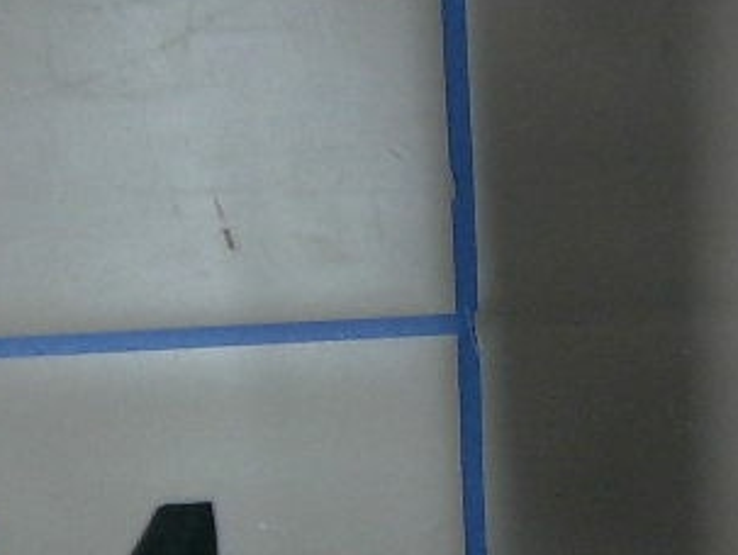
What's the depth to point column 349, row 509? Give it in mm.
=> 530 millimetres
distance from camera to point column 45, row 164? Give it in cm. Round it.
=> 47 centimetres
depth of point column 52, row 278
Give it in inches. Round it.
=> 19 inches
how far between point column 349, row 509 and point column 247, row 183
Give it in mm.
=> 161 millimetres
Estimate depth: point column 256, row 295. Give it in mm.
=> 493 millimetres
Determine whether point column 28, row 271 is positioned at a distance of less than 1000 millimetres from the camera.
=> Yes
